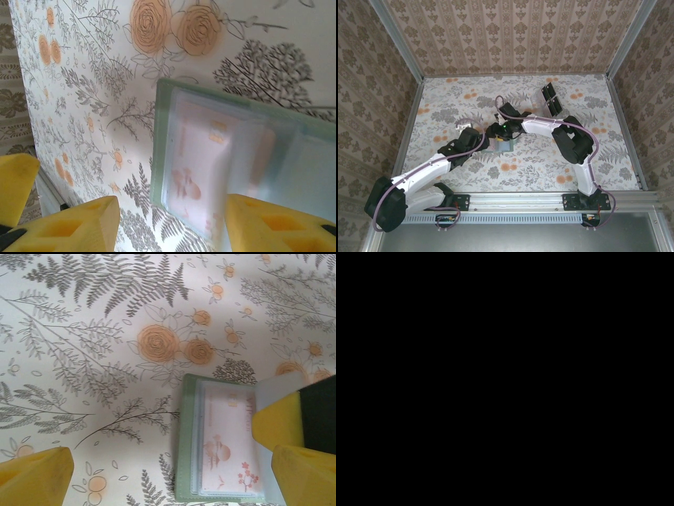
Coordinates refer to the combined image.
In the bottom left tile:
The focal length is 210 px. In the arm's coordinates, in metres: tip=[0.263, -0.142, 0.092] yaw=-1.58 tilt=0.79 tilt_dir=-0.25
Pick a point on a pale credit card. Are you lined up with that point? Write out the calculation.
Pale credit card: at (226, 448)
Where the gripper would land if it went straight down: (150, 451)
Error right in the picture ≈ 0.062 m
Error up in the picture ≈ 0.002 m
Picture right, in the arm's axes = (cos(yaw), sin(yaw)) = (cos(-1.58), sin(-1.58)) = (-0.009, -1.000)
Picture up, in the arm's axes = (-sin(yaw), cos(yaw)) = (1.000, -0.009)
Move = error right × picture right + error up × picture up = 0.062 × (-0.009, -1.000) + 0.002 × (1.000, -0.009) = (0.001, -0.062) m
Target = tip + move = (0.263, -0.142) + (0.001, -0.062) = (0.264, -0.204) m
Distance to move = √(0.001² + (-0.062)²) = 0.062 m
Lined up (within 0.02 m)? 0.062 ≥ 0.02, so no
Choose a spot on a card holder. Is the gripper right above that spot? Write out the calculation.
Card holder: at (185, 453)
Where the gripper would land if it went straight down: (150, 451)
Error right in the picture ≈ 0.026 m
Error up in the picture ≈ -0.002 m
Picture right, in the arm's axes = (cos(yaw), sin(yaw)) = (cos(-1.58), sin(-1.58)) = (-0.009, -1.000)
Picture up, in the arm's axes = (-sin(yaw), cos(yaw)) = (1.000, -0.009)
Move = error right × picture right + error up × picture up = 0.026 × (-0.009, -1.000) + (-0.002) × (1.000, -0.009) = (-0.002, -0.026) m
Target = tip + move = (0.263, -0.142) + (-0.002, -0.026) = (0.261, -0.168) m
Distance to move = √((-0.002)² + (-0.026)²) = 0.026 m
Lined up (within 0.02 m)? 0.026 ≥ 0.02, so no
